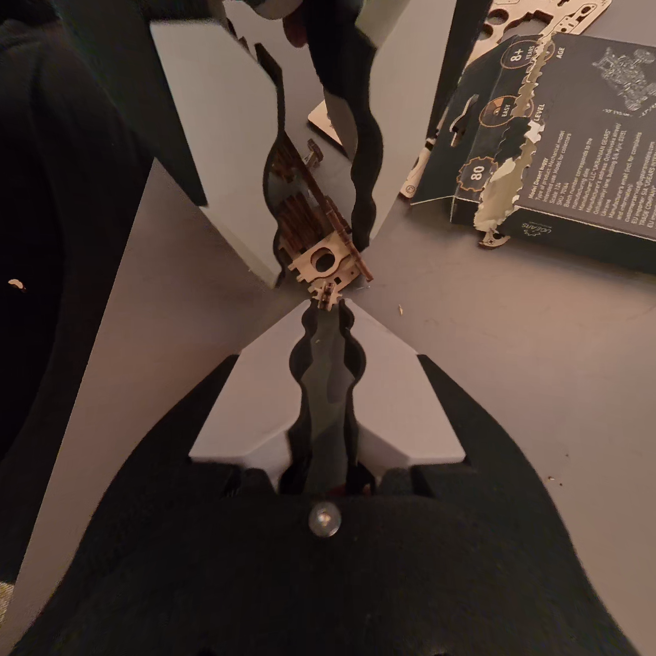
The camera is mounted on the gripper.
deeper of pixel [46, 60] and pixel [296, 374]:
pixel [46, 60]
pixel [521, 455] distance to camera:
64 mm
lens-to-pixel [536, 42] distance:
135 mm
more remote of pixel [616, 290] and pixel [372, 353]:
pixel [616, 290]
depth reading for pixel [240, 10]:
207 mm
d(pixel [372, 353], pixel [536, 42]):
177 mm
